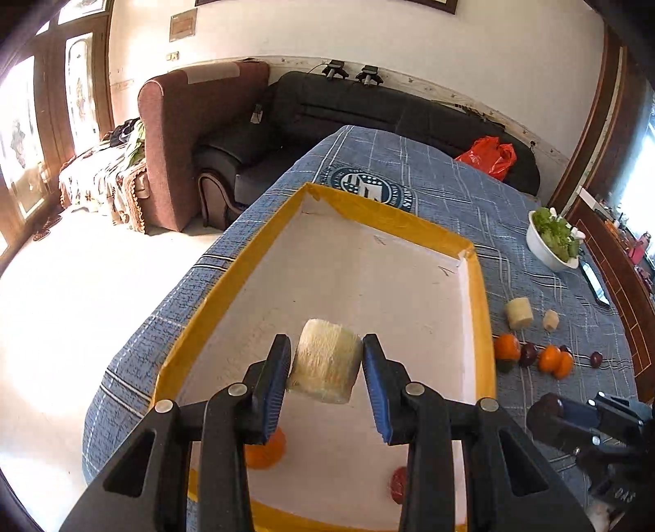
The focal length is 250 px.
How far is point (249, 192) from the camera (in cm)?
113.7
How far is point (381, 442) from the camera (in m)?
0.15
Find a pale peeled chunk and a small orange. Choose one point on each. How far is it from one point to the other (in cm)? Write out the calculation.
Pale peeled chunk: pixel (328, 351), depth ~ 10.7 cm
Small orange: pixel (260, 457), depth ~ 11.6 cm
Offset in the image plane ~ 8.4 cm
Depth offset = 11.6 - 10.7 = 0.9 cm
Straight-line distance = sqrt(offset in the image plane**2 + depth offset**2) = sqrt(8.4**2 + 0.9**2) = 8.4 cm
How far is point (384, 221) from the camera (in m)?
0.30
